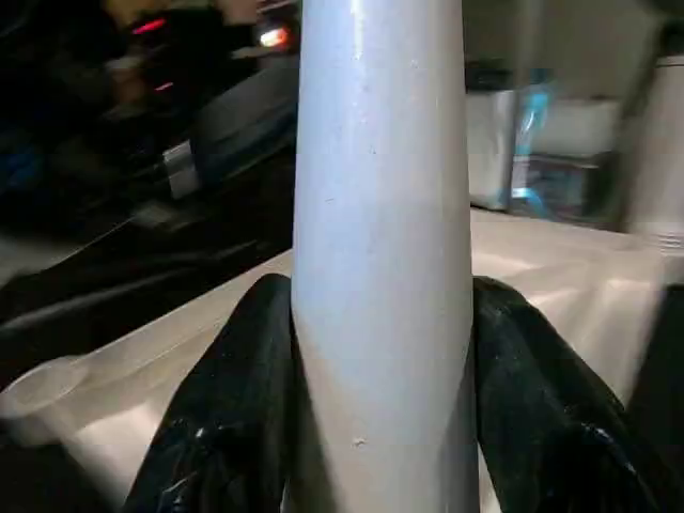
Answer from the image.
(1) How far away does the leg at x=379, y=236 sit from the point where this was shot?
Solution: The camera is 8.6 cm from the leg at x=379, y=236.
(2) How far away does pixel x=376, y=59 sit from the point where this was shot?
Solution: The camera is 9.5 cm from pixel x=376, y=59.
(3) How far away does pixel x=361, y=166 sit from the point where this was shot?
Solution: The camera is 9.0 cm from pixel x=361, y=166.
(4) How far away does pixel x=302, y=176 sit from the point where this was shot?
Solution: The camera is 9.8 cm from pixel x=302, y=176.
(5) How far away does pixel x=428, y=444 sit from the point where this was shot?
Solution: The camera is 8.2 cm from pixel x=428, y=444.
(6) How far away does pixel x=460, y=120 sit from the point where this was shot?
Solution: The camera is 10.2 cm from pixel x=460, y=120.
